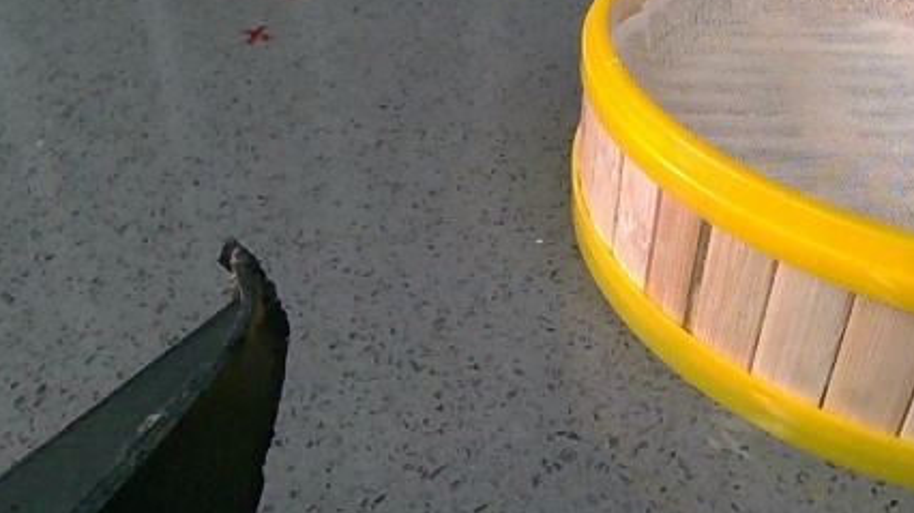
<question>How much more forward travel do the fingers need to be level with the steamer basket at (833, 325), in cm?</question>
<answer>Approximately 6.5 cm</answer>
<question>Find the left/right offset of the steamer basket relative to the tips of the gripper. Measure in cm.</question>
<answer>5.1 cm right</answer>
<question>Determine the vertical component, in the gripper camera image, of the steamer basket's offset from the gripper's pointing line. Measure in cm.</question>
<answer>6.5 cm down</answer>
